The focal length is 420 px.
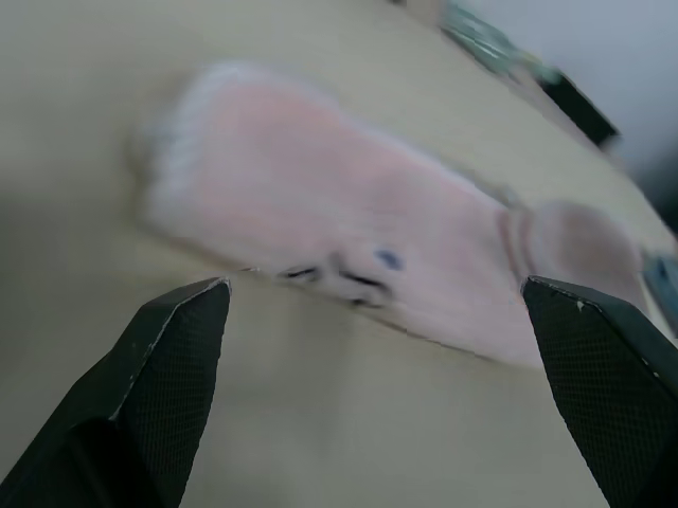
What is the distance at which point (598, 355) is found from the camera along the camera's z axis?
0.072m

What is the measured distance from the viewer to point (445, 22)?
0.596 m

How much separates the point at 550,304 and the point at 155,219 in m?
0.108

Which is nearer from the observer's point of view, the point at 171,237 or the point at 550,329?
the point at 550,329

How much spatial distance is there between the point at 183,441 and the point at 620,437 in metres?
0.072

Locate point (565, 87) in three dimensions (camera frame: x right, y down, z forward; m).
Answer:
(0.444, -0.332, 0.815)

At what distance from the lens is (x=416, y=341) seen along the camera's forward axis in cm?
17.0

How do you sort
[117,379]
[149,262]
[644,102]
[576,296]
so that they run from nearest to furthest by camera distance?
[117,379] → [576,296] → [149,262] → [644,102]

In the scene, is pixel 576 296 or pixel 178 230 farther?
pixel 178 230

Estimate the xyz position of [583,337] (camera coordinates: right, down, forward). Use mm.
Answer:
(45, 15, 77)

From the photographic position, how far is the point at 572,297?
8.2 cm

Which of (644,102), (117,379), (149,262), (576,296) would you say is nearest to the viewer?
(117,379)

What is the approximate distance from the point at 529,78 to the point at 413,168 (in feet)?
2.119

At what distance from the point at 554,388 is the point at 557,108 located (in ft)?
2.913

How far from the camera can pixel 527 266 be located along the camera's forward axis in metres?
0.240

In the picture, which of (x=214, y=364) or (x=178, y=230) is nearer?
(x=214, y=364)

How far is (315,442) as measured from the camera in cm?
11.8

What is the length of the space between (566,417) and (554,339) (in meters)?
0.015

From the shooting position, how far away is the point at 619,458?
0.067 meters

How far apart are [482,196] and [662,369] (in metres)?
0.216

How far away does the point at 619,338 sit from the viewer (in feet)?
0.222

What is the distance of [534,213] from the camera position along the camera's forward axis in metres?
0.264

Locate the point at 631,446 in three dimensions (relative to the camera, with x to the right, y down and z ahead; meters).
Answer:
(0.045, 0.030, 0.064)
